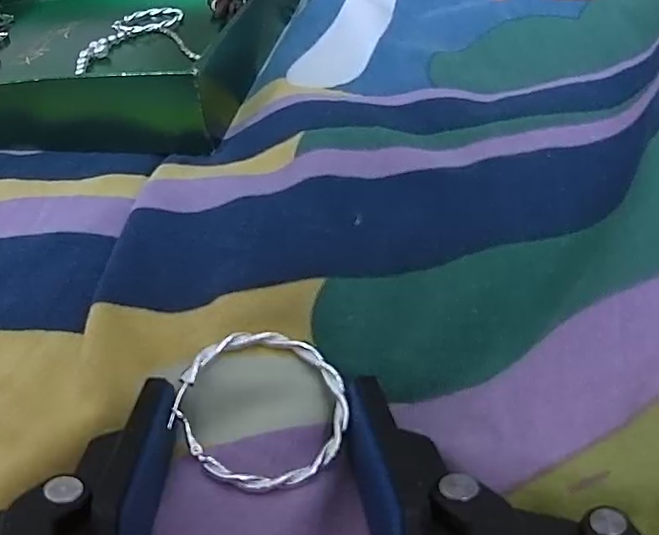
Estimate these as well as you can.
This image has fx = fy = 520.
Q1. What's the camera's distance to the spot at pixel [454, 470]?
A1. I'd estimate 0.093 m.

Q2. From where this photo was taken, how far away is the spot at pixel [559, 416]?
A2. Maybe 0.095 m.

Q3. Estimate the distance between the camera and the spot at pixel [394, 27].
A3. 0.203 m.

Q4. camera to the spot at pixel [264, 233] distance pls
A4. I'd estimate 0.138 m.

Q5. what depth is the spot at pixel [144, 282] at
A5. Looks like 0.130 m.

Q6. Tell me how far into the scene the spot at pixel [38, 395] sits, measured from the camera.
A6. It's roughly 0.110 m from the lens.

